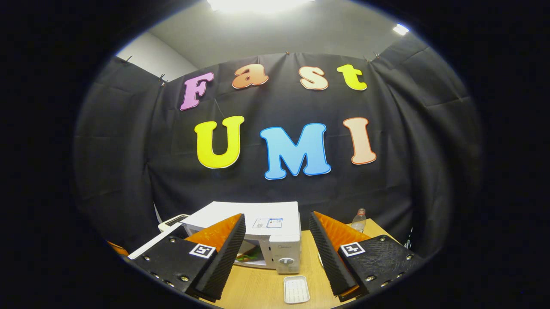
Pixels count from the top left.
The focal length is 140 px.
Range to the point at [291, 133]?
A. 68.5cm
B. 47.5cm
A
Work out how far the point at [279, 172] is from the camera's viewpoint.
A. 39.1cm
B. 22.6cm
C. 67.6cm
C
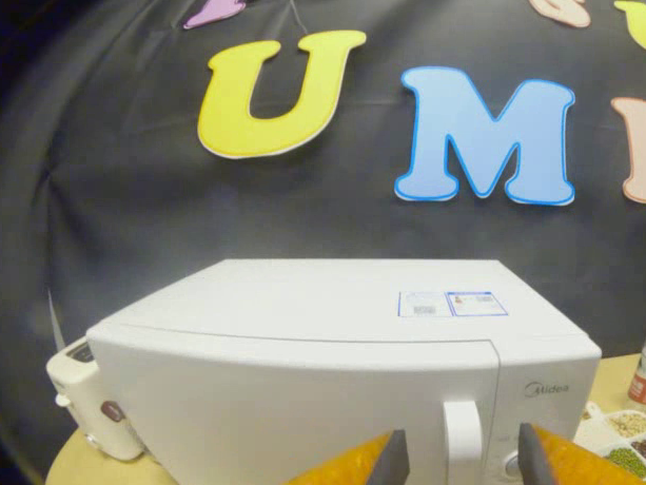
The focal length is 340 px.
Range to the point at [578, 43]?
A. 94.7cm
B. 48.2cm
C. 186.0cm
B
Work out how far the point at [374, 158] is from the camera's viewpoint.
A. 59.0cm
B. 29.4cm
A
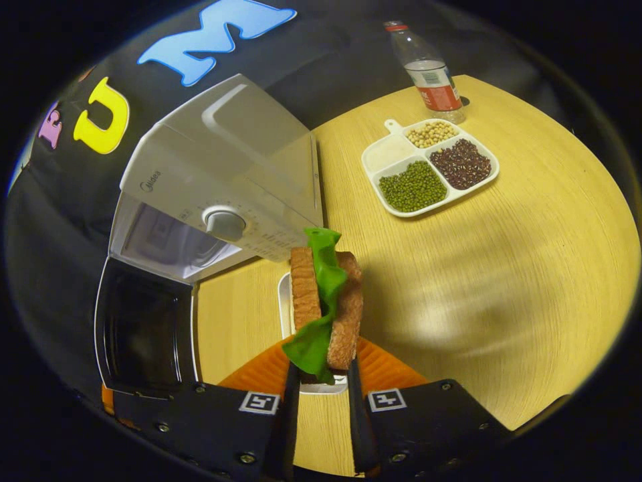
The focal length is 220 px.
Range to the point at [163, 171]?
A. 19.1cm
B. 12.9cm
B
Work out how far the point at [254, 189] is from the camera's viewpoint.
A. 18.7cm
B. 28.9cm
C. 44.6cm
A
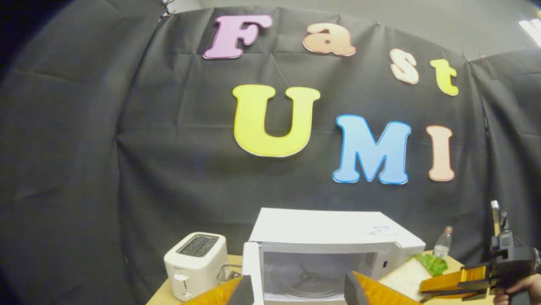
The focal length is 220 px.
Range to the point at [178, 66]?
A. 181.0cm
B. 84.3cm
B
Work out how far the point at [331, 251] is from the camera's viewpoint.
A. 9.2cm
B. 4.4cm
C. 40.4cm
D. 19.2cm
C
